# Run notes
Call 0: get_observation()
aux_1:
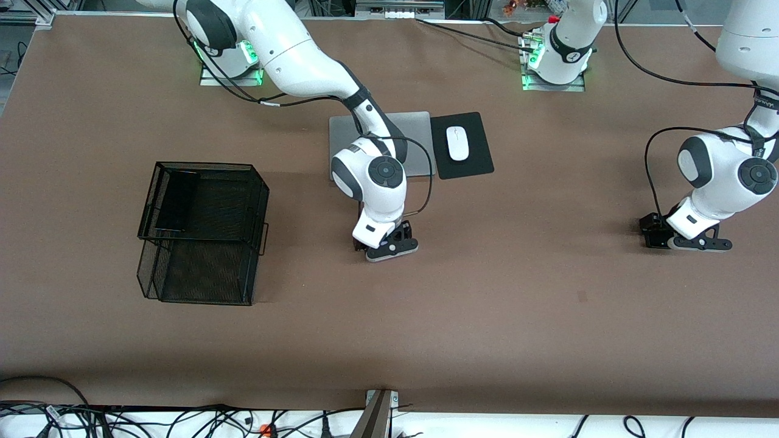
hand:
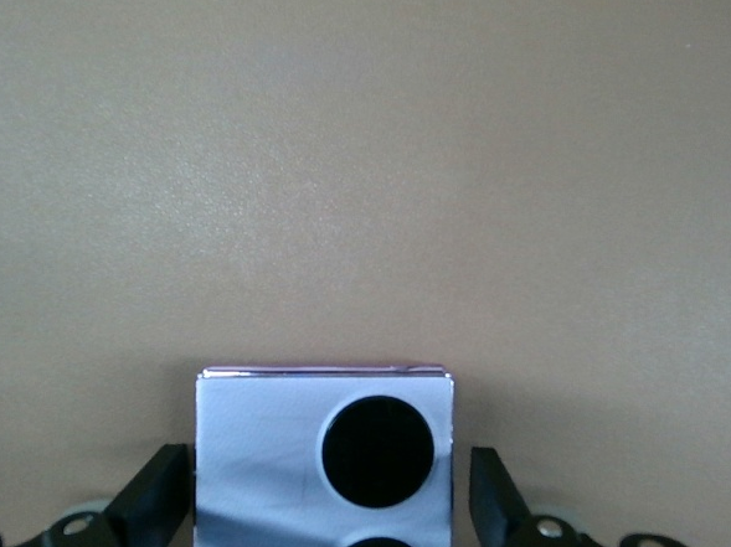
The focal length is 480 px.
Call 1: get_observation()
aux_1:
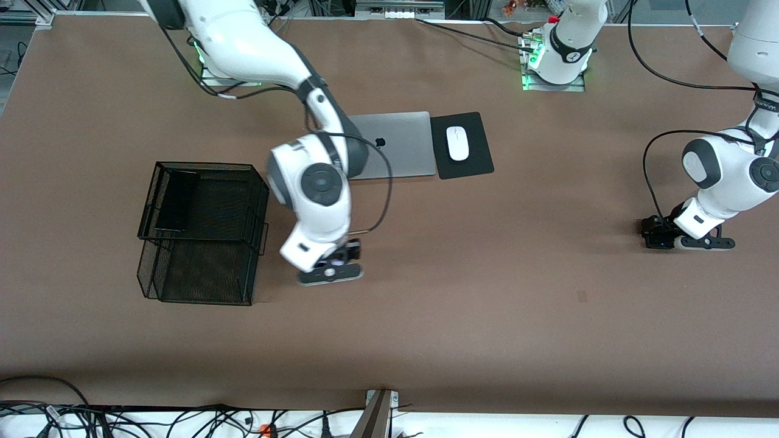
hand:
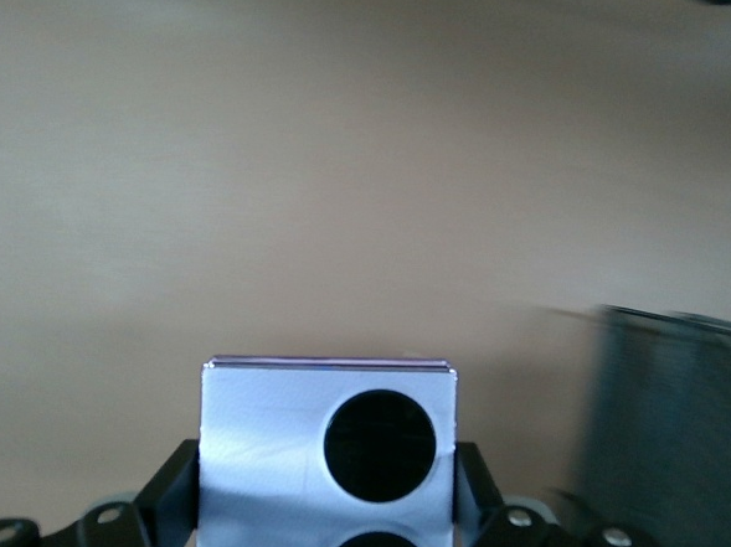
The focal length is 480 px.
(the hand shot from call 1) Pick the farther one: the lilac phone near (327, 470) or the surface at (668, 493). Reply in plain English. It's the surface at (668, 493).
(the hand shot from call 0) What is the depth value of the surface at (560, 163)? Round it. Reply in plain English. The surface at (560, 163) sits about 0.17 meters away.
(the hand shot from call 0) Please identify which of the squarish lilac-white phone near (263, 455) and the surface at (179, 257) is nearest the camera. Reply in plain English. Should be the squarish lilac-white phone near (263, 455).
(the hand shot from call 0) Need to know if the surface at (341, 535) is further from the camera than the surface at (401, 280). no
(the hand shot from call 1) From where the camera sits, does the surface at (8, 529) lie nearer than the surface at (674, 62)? yes
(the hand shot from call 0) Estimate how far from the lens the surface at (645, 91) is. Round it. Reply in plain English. I'd say 0.17 meters.
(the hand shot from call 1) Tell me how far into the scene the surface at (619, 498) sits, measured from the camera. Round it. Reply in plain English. 0.29 meters, roughly.
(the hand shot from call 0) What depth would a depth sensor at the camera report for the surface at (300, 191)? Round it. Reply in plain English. Close to 0.16 meters.
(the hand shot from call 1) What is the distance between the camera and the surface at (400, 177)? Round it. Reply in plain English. Roughly 0.32 meters from the viewpoint.
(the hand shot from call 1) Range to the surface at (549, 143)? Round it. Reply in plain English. The camera is 0.34 meters from the surface at (549, 143).
